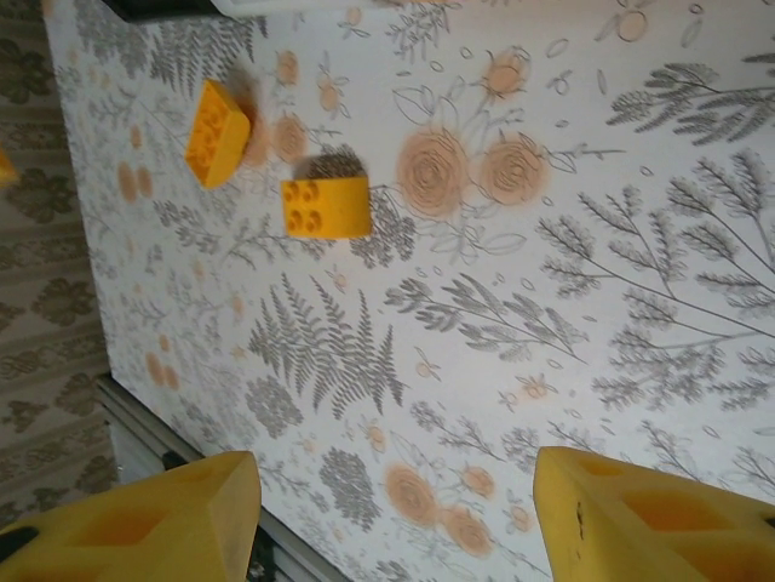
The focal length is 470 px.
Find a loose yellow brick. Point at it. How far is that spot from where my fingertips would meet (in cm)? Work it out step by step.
Where the fingertips would meet: pixel (397, 471), depth ≈ 9.3 cm
Loose yellow brick: pixel (219, 115), depth ≈ 29.2 cm
Forward = object depth − fingertip depth = 29.2 − 9.3 = 19.9 cm
Right of the fingertips ≈ -10.8 cm
Down from the fingertips ≈ -14.4 cm
Total distance = √(forward² + right² + down²) = √(19.9² + (-10.8)² + (-14.4)²) = 26.8 cm
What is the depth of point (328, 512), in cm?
35.9
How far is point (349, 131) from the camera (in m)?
0.253
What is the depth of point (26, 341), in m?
0.610
